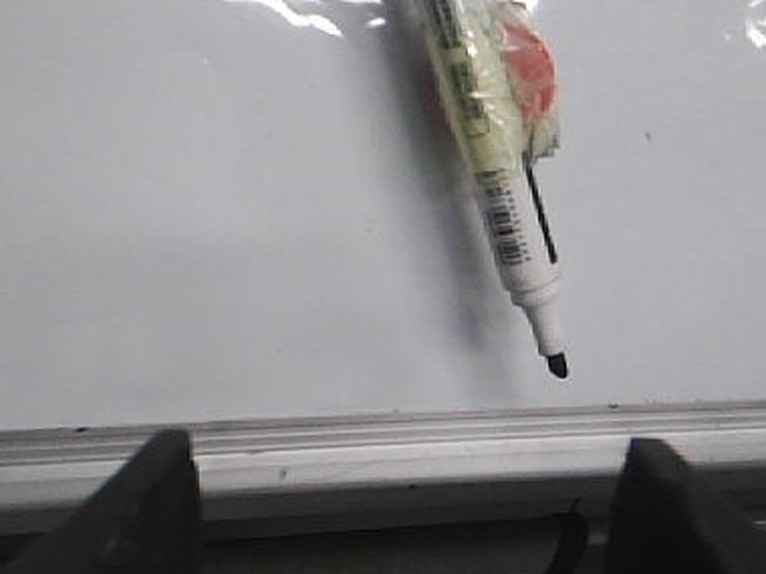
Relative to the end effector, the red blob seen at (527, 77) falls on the right.
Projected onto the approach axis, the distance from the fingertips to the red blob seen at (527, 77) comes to 13.1 cm.
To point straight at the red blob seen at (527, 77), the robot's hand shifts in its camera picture up.
